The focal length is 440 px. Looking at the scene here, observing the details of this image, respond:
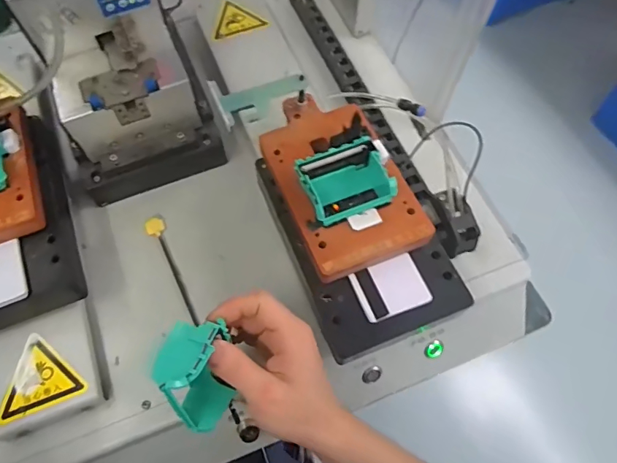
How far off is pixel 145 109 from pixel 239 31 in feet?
0.704

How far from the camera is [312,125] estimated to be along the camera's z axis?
0.412m

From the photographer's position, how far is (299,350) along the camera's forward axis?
1.055ft

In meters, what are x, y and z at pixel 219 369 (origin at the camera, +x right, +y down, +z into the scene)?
(-0.063, 0.097, 0.309)

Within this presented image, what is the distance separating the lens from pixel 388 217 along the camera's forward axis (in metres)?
0.368

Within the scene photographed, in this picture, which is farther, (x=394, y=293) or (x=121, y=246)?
(x=121, y=246)

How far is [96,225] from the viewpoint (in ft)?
1.503

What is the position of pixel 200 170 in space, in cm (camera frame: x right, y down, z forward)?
(-12.1, -6.8, 48.9)

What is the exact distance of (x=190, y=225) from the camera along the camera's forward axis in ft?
1.538

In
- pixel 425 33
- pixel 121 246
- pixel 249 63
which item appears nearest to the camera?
pixel 121 246

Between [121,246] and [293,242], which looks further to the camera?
[121,246]

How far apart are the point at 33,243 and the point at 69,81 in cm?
15.8

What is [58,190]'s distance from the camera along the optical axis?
0.415 metres

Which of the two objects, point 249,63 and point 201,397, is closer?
point 201,397

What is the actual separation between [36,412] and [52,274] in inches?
4.64

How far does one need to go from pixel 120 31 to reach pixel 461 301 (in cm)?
38.6

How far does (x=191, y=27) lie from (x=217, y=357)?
0.462 meters

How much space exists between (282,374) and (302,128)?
0.716 feet

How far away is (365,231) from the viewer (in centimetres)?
36.3

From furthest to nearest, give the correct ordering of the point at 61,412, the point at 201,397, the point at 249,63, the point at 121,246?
the point at 249,63 → the point at 121,246 → the point at 61,412 → the point at 201,397

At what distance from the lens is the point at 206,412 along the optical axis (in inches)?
12.97

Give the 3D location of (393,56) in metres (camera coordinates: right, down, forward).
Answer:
(0.130, -0.270, 0.700)

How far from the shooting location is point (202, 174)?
0.491 meters
